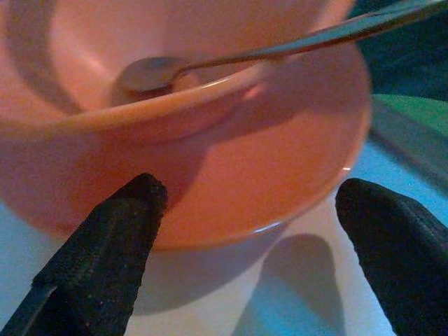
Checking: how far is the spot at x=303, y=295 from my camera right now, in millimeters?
107
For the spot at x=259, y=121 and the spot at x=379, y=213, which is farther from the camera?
spot at x=259, y=121
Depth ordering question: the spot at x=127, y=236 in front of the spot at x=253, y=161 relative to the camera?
yes
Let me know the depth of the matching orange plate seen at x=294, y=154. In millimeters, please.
118
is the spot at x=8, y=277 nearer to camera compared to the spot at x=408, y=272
no
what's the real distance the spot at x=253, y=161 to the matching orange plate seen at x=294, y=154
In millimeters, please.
17
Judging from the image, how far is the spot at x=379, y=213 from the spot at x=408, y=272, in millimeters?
17
